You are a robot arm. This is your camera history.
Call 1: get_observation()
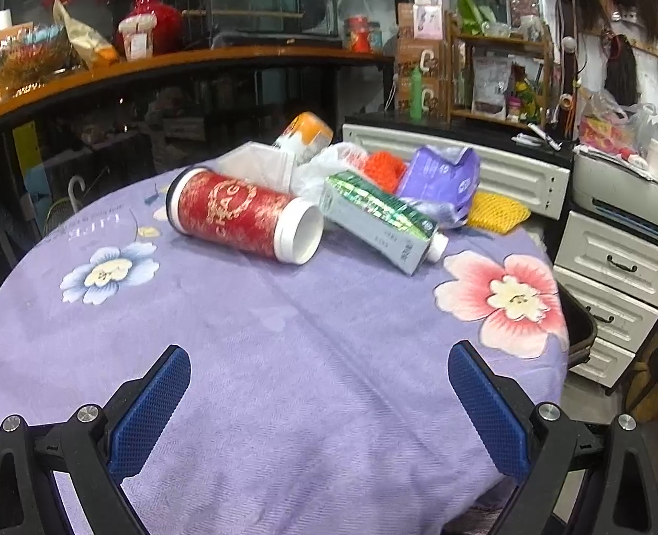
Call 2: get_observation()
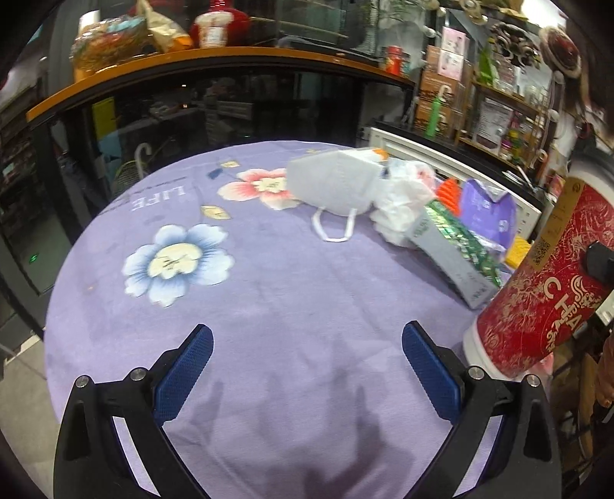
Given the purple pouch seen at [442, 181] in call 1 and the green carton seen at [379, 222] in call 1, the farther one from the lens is the purple pouch.
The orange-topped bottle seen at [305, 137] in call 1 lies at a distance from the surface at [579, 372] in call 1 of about 113.0cm.
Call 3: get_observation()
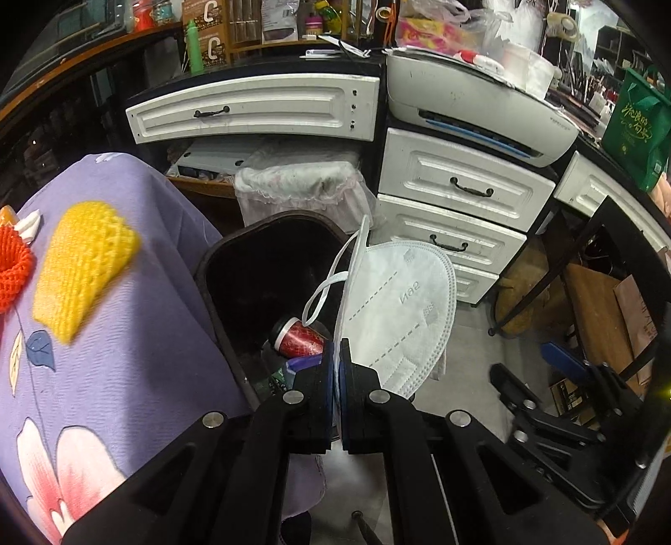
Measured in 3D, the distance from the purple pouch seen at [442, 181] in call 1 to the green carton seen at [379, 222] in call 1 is 16.9cm.
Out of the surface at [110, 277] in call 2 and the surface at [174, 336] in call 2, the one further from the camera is the surface at [110, 277] in call 2.
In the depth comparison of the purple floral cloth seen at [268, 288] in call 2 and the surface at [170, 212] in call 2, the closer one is the purple floral cloth seen at [268, 288] in call 2.
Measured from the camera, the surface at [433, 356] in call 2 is 7.8cm away.
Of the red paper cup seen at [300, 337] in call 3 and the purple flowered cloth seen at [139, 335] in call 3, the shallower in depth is the purple flowered cloth.
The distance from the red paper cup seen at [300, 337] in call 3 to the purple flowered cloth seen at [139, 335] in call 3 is 41.9cm.
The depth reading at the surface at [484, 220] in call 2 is 28.6cm.
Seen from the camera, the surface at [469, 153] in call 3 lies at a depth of 44.5cm.
